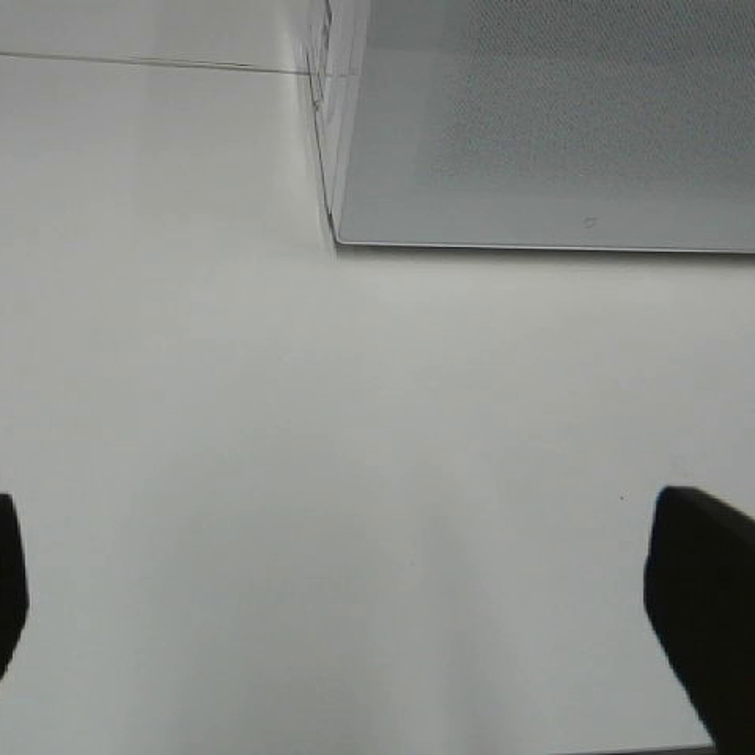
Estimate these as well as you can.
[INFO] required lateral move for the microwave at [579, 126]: Right.
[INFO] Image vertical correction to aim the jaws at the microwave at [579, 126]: Up.
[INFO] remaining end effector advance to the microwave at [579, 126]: 371 millimeters.
